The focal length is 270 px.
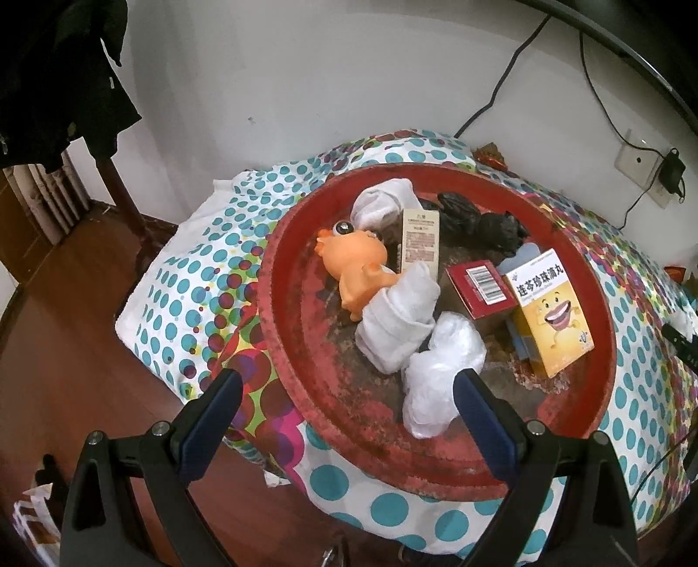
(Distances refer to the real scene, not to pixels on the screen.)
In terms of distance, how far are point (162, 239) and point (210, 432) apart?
3.653ft

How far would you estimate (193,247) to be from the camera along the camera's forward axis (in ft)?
1.467

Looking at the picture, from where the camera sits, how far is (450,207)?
0.252 metres

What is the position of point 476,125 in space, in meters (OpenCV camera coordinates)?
(0.218, -0.290, 0.351)

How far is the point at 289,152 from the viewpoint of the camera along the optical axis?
54.9 centimetres

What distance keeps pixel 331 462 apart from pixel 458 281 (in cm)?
14.9

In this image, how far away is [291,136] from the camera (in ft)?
1.681

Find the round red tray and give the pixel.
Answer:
(279, 314)

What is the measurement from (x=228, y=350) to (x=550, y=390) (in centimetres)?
26.9

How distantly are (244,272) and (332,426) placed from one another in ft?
0.960

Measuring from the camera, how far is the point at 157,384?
29.45 inches

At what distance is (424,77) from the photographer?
1.049 feet

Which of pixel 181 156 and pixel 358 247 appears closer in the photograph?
pixel 358 247

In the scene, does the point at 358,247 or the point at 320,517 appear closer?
the point at 358,247

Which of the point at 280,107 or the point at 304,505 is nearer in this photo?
the point at 280,107

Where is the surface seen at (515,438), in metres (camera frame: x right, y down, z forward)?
(0.050, 0.042, 0.060)

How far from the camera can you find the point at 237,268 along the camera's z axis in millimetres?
365

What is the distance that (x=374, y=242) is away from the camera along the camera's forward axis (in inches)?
7.81
